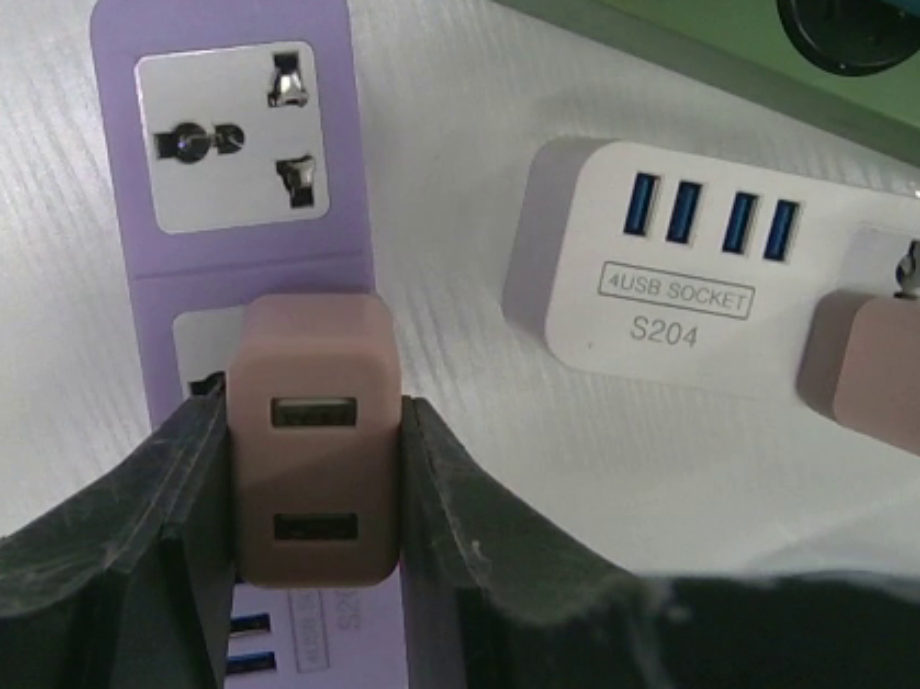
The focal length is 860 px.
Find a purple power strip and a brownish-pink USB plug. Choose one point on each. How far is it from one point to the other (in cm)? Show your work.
Purple power strip: pixel (218, 62), depth ~ 16.0 cm
Brownish-pink USB plug: pixel (317, 459), depth ~ 12.4 cm
Offset across the image ~ 7.1 cm
Depth offset = 16.0 - 12.4 = 3.6 cm
Total distance = sqrt(offset across the image**2 + depth offset**2) = sqrt(7.1**2 + 3.6**2) = 8.0 cm
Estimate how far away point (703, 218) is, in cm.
17.4
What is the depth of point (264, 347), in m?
0.123
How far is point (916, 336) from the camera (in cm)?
14.9
